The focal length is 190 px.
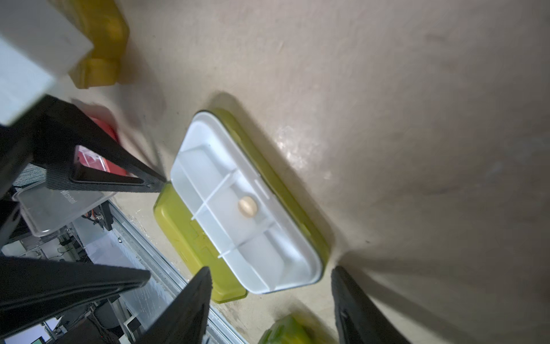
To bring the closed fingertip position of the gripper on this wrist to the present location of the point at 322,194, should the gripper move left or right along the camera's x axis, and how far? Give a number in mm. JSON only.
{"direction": "right", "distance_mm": 23}

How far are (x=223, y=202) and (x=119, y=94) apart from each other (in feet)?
0.450

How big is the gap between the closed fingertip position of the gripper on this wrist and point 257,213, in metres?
0.031

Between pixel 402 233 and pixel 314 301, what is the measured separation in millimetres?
72

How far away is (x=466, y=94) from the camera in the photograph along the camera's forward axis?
2.05 inches

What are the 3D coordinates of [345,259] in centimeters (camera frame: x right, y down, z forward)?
(3.6, 4.1, 9.5)

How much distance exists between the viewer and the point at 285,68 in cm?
7.5

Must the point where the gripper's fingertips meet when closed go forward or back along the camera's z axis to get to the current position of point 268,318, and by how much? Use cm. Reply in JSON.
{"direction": "forward", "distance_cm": 6.1}

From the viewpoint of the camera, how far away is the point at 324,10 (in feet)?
0.201

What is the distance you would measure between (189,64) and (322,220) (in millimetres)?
101

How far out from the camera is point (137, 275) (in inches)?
5.13

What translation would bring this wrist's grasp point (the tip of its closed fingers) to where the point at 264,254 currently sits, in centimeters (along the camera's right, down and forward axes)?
(-0.5, -0.8, 1.1)

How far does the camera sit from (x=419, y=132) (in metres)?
0.060

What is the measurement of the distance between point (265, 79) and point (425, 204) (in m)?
0.074

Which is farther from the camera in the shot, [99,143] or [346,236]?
[99,143]

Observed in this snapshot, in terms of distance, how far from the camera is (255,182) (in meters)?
0.090

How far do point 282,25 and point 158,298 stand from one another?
0.419 meters

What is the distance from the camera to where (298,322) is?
5.32 inches

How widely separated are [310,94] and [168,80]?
3.60 inches

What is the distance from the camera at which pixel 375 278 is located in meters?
0.089

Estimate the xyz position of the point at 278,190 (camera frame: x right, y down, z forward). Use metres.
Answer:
(0.003, 0.009, 0.093)

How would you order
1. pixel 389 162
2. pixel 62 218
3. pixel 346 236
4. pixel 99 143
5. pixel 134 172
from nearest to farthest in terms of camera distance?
pixel 389 162 < pixel 346 236 < pixel 99 143 < pixel 134 172 < pixel 62 218

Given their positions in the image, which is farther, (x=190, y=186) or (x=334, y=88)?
(x=190, y=186)

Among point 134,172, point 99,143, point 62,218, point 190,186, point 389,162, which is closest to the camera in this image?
point 389,162

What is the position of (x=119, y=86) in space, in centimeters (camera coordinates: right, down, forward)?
(-12.2, -6.3, 15.5)

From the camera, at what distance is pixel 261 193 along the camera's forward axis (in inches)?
3.53

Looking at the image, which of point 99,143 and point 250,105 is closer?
point 250,105
